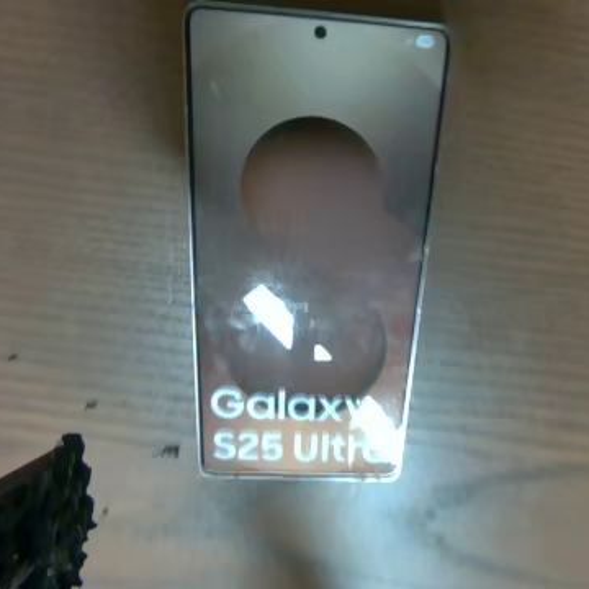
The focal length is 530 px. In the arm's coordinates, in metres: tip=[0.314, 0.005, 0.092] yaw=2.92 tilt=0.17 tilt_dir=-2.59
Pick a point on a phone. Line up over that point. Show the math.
Phone: pixel (316, 84)
Spot straight below the gripper: (331, 306)
Offset right in the image ~ -0.003 m
Offset up in the image ~ 0.070 m
Image right, in the arm's axes = (cos(yaw), sin(yaw)) = (cos(2.92), sin(2.92)) = (-0.976, 0.220)
Image up, in the arm's axes = (-sin(yaw), cos(yaw)) = (-0.220, -0.976)
Move = offset right * image right + offset up * image up = -0.003 * (-0.976, 0.220) + 0.070 * (-0.220, -0.976) = (-0.012, -0.069) m
New position = tip + move = (0.314, 0.005) + (-0.012, -0.069) = (0.302, -0.064) m
Length of the move = sqrt((-0.012)**2 + (-0.069)**2) = 0.070 m
Lined up to begin with (within 0.02 m)? 0.070 >= 0.02, so no
